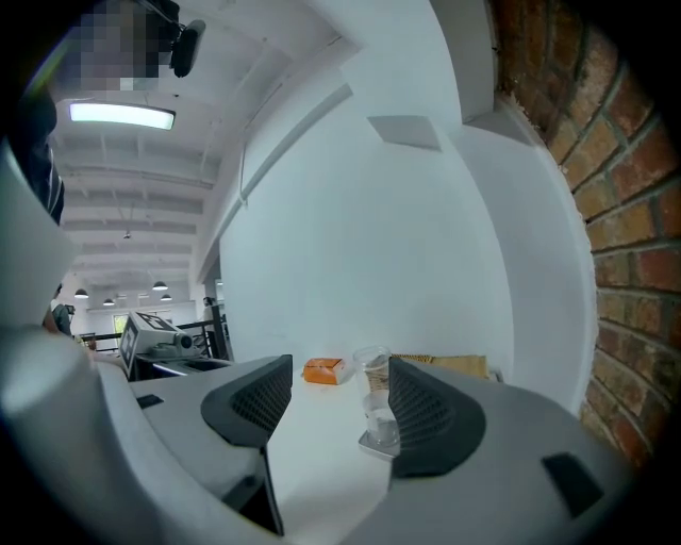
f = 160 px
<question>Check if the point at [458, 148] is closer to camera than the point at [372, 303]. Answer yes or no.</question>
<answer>yes</answer>
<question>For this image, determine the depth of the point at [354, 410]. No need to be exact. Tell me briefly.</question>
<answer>37 cm, roughly.</answer>
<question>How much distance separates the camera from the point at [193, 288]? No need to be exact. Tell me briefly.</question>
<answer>It's roughly 394 cm from the lens.</answer>
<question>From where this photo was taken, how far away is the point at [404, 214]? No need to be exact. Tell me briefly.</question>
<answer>Around 49 cm.</answer>
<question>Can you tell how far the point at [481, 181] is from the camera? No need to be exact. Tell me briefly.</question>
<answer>Close to 24 cm.</answer>
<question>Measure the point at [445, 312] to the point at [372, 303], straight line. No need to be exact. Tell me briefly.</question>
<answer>I'd say 24 cm.</answer>
